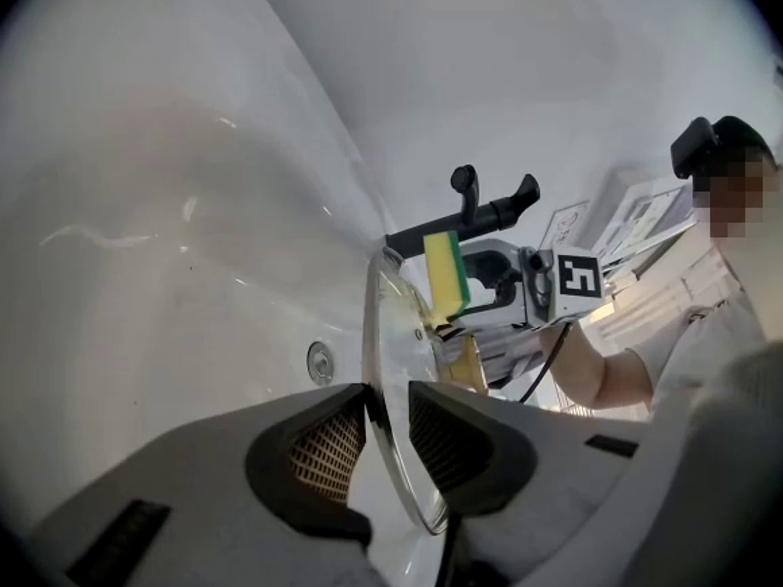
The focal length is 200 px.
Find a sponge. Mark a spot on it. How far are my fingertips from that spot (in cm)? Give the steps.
Where the fingertips would meet: pixel (399, 374), depth ≈ 11.0 cm
Sponge: pixel (448, 288), depth ≈ 18.7 cm
Forward = object depth - fingertip depth = 18.7 - 11.0 = 7.7 cm
Right of the fingertips ≈ 5.2 cm
Down from the fingertips ≈ -4.6 cm
Total distance = sqrt(forward^2 + right^2 + down^2) = sqrt(7.7^2 + 5.2^2 + (-4.6)^2) = 10.4 cm
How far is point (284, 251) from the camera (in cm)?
16.6
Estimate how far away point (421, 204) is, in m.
0.323
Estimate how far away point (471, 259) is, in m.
0.261
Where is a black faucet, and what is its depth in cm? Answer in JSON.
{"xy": [473, 220], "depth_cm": 24.4}
